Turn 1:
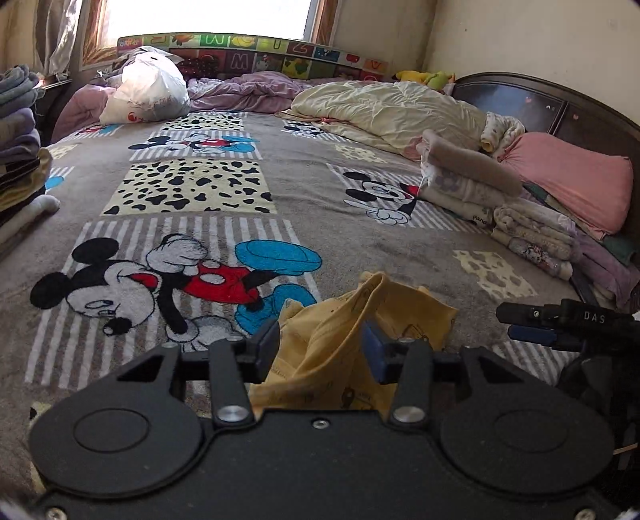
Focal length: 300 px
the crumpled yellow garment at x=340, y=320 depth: 17.1 centimeters
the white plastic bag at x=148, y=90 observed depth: 84.2 centimeters
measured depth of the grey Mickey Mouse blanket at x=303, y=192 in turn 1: 56.7 centimeters
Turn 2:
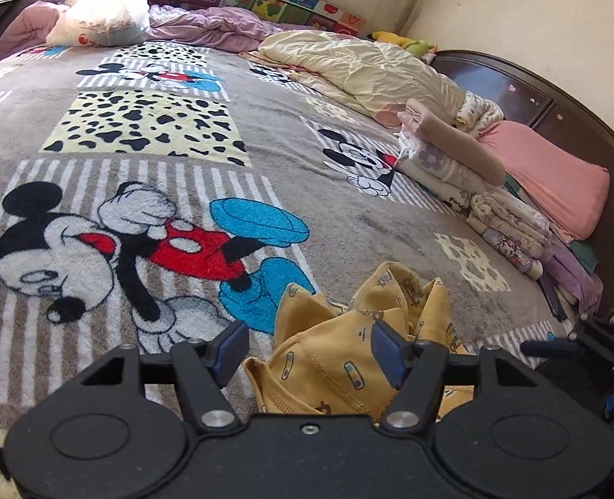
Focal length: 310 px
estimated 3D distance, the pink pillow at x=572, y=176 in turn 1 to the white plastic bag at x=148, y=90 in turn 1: 154.4 centimeters
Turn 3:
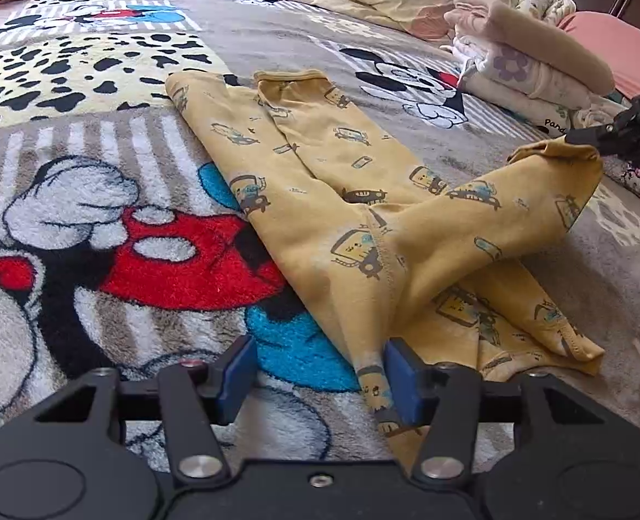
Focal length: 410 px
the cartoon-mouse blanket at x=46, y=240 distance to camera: 16.8 centimeters
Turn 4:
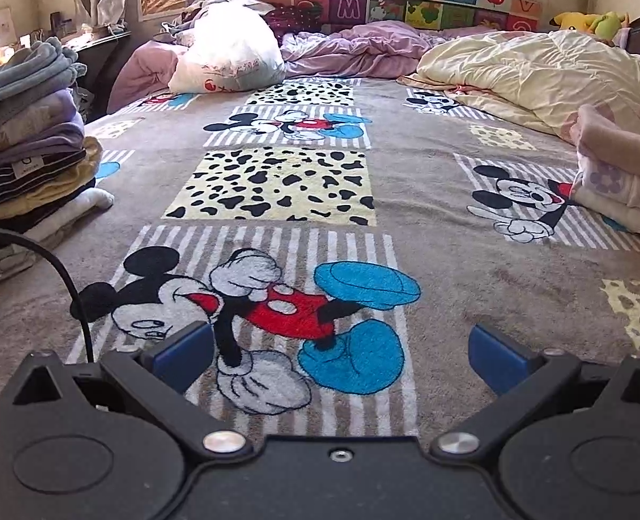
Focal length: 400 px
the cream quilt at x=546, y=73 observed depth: 84.3 centimeters
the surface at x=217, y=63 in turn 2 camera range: 84.9 centimeters
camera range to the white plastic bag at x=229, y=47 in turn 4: 106.4 centimeters
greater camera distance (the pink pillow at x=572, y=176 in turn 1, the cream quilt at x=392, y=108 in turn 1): the cream quilt
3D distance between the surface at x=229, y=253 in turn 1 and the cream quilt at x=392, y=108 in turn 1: 89.8 centimeters
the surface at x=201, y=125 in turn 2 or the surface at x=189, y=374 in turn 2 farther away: the surface at x=201, y=125 in turn 2
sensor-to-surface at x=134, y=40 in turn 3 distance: 41.5 centimeters
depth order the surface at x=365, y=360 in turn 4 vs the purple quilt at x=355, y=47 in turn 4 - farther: the purple quilt at x=355, y=47 in turn 4
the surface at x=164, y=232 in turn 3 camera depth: 19.3 centimeters
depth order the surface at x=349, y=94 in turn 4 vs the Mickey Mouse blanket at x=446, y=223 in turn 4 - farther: the surface at x=349, y=94 in turn 4
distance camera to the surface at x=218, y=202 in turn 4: 57.1 centimeters
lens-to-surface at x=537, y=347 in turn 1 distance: 33.6 centimeters
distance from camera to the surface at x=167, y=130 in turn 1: 83.0 centimeters
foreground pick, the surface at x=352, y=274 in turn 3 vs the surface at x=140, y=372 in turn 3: the surface at x=140, y=372 in turn 3
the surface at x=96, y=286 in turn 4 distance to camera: 41.5 centimeters
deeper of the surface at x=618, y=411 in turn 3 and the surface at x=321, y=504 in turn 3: the surface at x=618, y=411 in turn 3
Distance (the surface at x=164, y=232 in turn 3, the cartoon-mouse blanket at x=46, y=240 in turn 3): 6.2 centimeters
